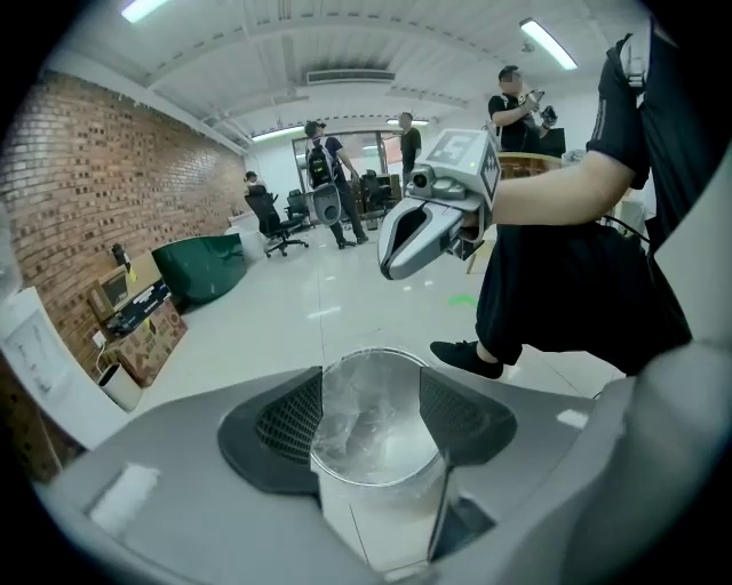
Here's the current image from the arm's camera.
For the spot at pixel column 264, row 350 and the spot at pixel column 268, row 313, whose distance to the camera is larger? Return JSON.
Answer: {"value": "spot at pixel column 268, row 313"}
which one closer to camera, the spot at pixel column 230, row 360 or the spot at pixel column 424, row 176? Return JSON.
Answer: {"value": "spot at pixel column 424, row 176"}
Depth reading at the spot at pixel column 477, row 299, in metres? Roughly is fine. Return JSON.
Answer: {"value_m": 0.89}
